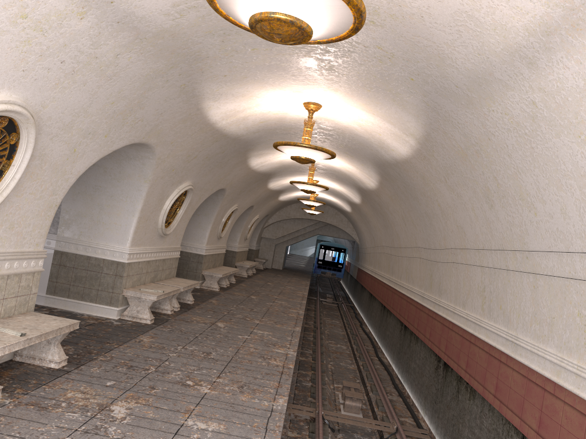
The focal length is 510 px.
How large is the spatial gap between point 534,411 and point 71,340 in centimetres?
568

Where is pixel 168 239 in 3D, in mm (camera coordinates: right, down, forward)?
(-2667, 423, 10873)

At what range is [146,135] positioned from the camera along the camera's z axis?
7040 mm

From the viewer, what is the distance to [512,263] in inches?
234

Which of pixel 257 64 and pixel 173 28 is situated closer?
pixel 173 28

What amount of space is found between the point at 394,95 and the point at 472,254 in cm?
273

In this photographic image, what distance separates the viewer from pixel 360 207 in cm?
1864

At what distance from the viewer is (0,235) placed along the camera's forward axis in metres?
5.10

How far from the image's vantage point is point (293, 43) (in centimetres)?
326

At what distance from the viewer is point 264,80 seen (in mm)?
6900

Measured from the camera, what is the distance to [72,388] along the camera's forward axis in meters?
5.11

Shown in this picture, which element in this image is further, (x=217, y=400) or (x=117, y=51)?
(x=217, y=400)

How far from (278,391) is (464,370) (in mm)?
2927

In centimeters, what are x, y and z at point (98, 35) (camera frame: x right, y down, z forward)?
(-171, -161, 445)

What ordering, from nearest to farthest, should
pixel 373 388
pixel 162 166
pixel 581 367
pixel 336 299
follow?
1. pixel 581 367
2. pixel 162 166
3. pixel 373 388
4. pixel 336 299

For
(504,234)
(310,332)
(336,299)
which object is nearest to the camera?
(504,234)

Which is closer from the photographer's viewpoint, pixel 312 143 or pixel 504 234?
pixel 504 234

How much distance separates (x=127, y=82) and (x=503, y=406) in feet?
18.3

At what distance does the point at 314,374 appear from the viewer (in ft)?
36.0

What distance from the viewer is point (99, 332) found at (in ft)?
24.7

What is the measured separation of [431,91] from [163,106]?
3.36 meters

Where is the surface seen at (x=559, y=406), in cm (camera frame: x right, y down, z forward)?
(243, 170, 462)

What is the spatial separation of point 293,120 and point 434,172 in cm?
283
